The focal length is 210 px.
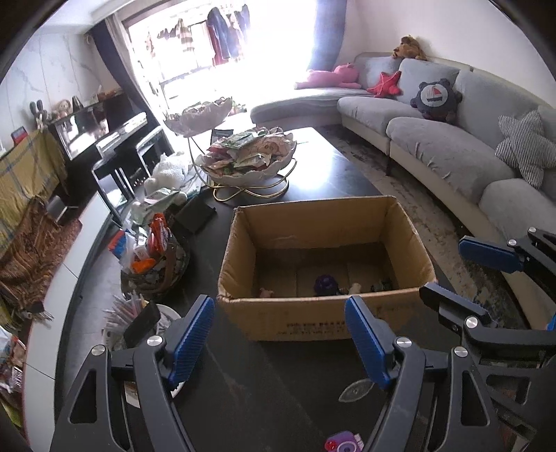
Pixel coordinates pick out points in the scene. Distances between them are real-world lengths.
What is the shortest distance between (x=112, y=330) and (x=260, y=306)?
317 millimetres

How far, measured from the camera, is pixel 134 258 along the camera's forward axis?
372 mm

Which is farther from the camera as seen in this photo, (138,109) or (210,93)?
(210,93)

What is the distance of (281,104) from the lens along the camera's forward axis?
151.0cm

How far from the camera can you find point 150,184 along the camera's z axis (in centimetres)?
56.3

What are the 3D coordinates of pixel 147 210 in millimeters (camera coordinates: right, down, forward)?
(-334, -79, 468)

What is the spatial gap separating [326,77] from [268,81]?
4.502ft

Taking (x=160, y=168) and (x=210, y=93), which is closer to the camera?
(x=160, y=168)

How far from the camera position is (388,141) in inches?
42.21

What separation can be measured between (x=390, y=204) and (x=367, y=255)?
9.5cm

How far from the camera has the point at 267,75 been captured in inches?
100.10

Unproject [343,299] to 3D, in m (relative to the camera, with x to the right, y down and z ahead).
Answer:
(0.060, 0.053, 0.186)

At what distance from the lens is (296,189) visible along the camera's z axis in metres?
0.580

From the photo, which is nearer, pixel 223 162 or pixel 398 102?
pixel 223 162

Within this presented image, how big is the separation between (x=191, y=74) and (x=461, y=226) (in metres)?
4.136

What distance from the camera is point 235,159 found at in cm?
54.2

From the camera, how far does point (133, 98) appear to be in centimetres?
166.1

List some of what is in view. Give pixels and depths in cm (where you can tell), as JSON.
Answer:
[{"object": "grey sofa", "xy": [451, 156], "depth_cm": 62.1}, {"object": "purple toy", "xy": [326, 283], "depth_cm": 34.0}, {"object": "open cardboard box", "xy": [312, 222], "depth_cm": 30.2}, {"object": "cream toy", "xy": [354, 287], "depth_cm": 31.6}, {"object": "small pink toy", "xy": [265, 293]}, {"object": "dark toy", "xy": [382, 285], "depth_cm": 31.0}]
